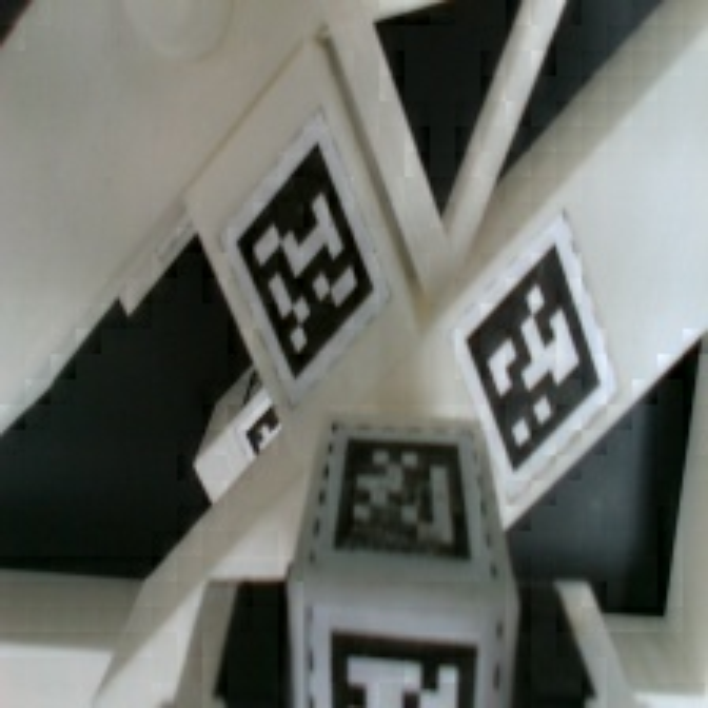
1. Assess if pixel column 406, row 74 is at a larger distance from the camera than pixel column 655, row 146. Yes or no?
yes
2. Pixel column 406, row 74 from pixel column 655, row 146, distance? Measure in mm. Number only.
104
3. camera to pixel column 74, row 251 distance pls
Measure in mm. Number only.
105
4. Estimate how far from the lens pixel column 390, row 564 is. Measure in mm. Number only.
68
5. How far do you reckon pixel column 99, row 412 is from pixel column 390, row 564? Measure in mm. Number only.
188
